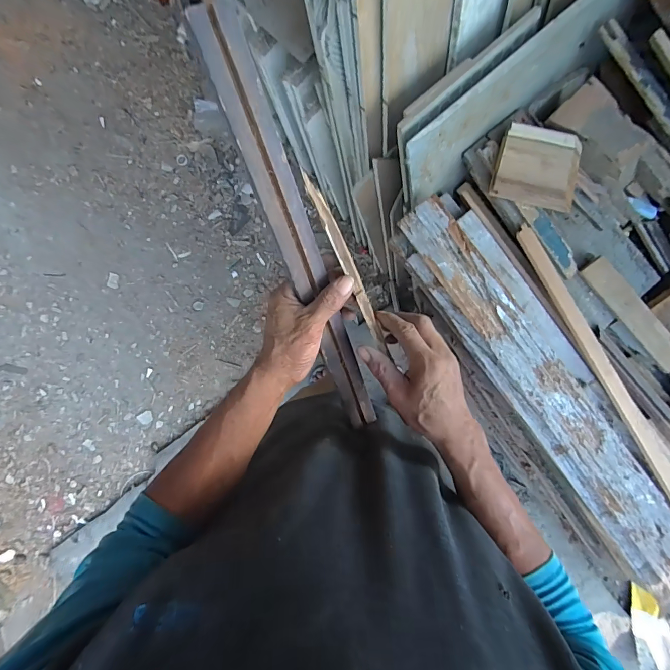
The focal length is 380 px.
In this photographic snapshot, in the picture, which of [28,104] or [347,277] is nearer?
[347,277]

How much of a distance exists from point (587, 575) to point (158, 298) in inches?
72.31

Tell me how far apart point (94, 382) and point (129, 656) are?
1437mm

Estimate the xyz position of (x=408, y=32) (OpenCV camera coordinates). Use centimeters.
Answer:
(12.0, -49.5, 60.6)

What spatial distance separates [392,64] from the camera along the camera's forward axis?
632mm

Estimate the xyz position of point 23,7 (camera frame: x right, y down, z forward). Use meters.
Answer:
(-1.191, -1.255, 1.427)

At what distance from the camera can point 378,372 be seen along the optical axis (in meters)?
0.402

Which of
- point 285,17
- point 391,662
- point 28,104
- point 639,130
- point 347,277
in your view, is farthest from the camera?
point 28,104

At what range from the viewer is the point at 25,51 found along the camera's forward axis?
141.3 cm

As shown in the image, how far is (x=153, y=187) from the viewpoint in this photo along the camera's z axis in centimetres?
140.3

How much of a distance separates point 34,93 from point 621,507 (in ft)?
7.186

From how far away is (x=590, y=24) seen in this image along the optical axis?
27.66 inches

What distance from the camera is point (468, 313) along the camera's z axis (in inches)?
28.69

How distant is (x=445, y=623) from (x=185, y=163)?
5.154 ft

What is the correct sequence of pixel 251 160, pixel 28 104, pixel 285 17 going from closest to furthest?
1. pixel 251 160
2. pixel 285 17
3. pixel 28 104

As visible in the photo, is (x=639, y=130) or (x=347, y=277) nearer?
(x=347, y=277)

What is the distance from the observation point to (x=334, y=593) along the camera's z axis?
0.680 feet

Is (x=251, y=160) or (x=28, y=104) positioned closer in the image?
(x=251, y=160)

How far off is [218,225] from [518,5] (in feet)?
3.528

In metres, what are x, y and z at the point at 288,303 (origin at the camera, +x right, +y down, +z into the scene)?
(-0.048, -0.033, 0.390)

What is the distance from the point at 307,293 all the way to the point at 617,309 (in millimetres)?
666

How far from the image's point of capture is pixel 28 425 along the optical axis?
54.89 inches

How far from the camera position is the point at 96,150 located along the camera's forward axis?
1408 mm
